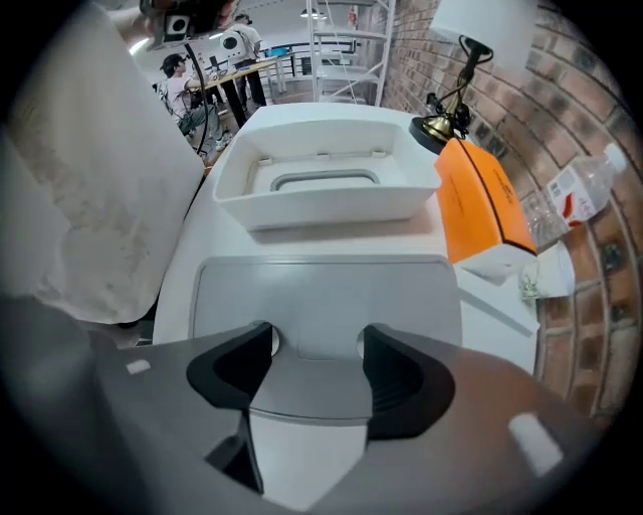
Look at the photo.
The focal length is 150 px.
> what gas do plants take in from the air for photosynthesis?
Plants take in carbon dioxide for photosynthesis.
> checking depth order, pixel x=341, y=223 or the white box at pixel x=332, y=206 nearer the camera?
the white box at pixel x=332, y=206
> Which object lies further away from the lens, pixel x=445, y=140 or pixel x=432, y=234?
pixel x=445, y=140
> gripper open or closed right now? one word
Open
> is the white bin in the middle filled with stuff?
No, the white bin looks empty.
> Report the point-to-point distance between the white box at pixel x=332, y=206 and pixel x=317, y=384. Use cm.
15.9 cm
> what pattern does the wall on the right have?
It has a brick pattern with visible mortar lines.
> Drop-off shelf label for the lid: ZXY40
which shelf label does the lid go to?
The lid goes to shelf label ZXY40.
